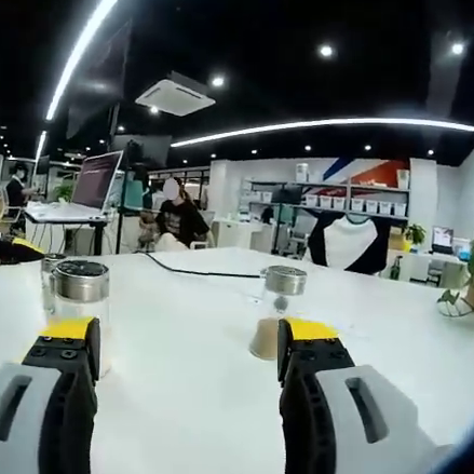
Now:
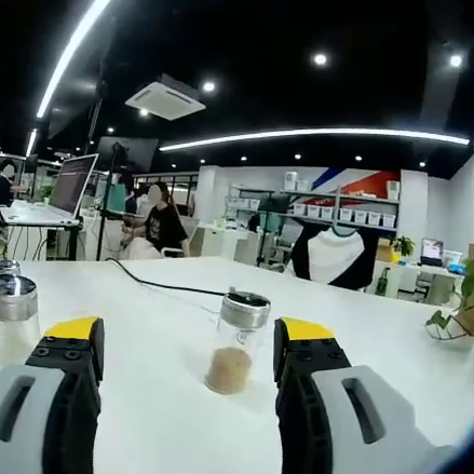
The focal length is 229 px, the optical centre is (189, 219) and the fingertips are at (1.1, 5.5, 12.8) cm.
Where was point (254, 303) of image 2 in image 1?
[293, 273]
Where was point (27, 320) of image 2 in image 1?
[100, 300]
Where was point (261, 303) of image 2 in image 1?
[300, 273]
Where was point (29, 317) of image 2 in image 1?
[102, 298]
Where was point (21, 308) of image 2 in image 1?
[94, 289]
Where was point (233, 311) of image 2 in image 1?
[278, 280]
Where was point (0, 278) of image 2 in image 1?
[70, 263]
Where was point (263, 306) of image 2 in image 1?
[302, 275]
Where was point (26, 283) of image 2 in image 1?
[98, 266]
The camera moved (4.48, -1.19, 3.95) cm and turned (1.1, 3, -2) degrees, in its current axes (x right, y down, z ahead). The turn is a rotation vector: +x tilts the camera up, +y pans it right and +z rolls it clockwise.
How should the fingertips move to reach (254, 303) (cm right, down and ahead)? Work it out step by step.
Same point in image 1: (293, 273)
Lens distortion: too large to triangulate
Depth ≈ 22.3 cm
Right of the camera ≈ 6.9 cm
Down from the camera ≈ 8.9 cm
Offset = (right, down, depth) - fingertips = (6.9, 8.9, 22.3) - (1.1, 5.5, 12.8) = (5.8, 3.4, 9.5) cm
Would the fingertips close on that exact spot? no
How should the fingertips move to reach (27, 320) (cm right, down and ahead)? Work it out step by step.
Same point in image 1: (100, 300)
Lens distortion: too large to triangulate
Depth ≈ 14.5 cm
Right of the camera ≈ -13.8 cm
Down from the camera ≈ 8.6 cm
Offset = (right, down, depth) - fingertips = (-13.8, 8.6, 14.5) - (1.1, 5.5, 12.8) = (-14.9, 3.1, 1.7) cm
Would the fingertips close on that exact spot? no
